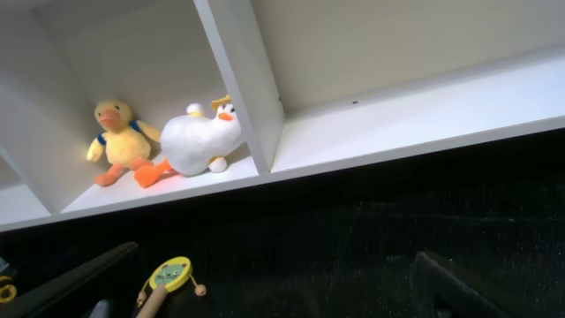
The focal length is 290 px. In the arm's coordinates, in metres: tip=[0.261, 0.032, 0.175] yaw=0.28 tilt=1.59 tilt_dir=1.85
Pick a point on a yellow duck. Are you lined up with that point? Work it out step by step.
Yellow duck: at (128, 148)
Spot straight below the gripper: below the picture
Gap right in the picture ≈ -0.265 m
Gap up in the picture ≈ 0.326 m
Picture right, in the arm's axes = (cos(yaw), sin(yaw)) = (cos(0.28), sin(0.28)) = (0.961, 0.276)
Picture up, in the arm's axes = (-sin(yaw), cos(yaw)) = (-0.276, 0.961)
Move = gap right × picture right + gap up × picture up = -0.265 × (0.961, 0.276) + 0.326 × (-0.276, 0.961) = (-0.345, 0.240) m
New position = tip + move = (0.261, 0.032) + (-0.345, 0.240) = (-0.084, 0.272) m
Length of the move = √((-0.345)² + 0.240²) = 0.420 m
Lined up (within 0.02 m)? 0.420 ≥ 0.02, so no
